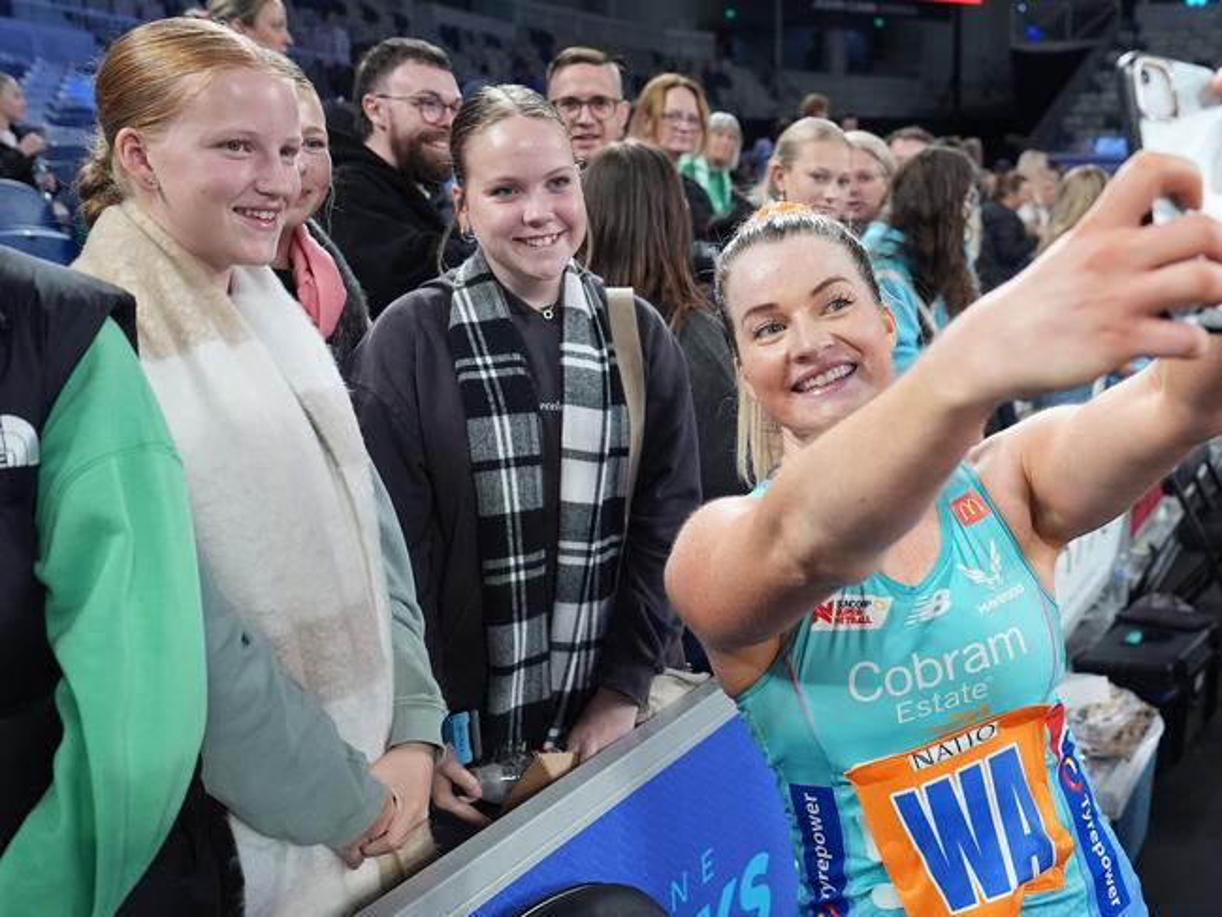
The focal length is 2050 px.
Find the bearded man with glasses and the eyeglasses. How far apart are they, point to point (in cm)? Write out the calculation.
Bearded man with glasses: pixel (398, 170), depth ≈ 308.7 cm
Eyeglasses: pixel (428, 106), depth ≈ 315.6 cm
Gap in the image plane ≈ 11.5 cm
Depth gap = 315.6 − 308.7 = 6.9 cm
Total distance = √(gap in the image plane² + depth gap²) = √(11.5² + 6.9²) = 13.4 cm
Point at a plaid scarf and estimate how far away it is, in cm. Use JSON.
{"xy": [516, 501], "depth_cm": 247.0}
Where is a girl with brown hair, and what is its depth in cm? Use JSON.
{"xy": [530, 458], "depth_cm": 247.7}
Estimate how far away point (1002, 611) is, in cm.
197.0
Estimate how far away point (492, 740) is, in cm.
253.6
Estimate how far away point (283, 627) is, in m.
2.065
